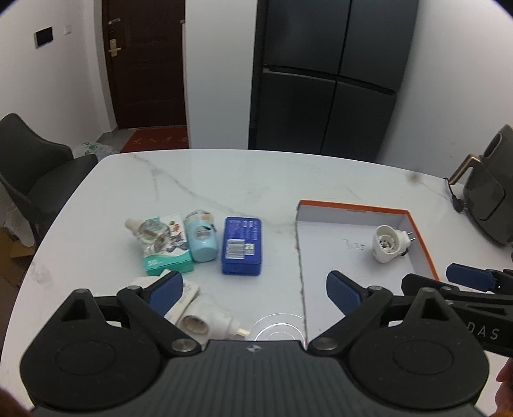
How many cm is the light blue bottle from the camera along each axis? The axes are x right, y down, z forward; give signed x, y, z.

(-8.1, 1.5, 34.7)

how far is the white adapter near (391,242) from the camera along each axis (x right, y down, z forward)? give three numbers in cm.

(22.3, 3.8, 35.0)

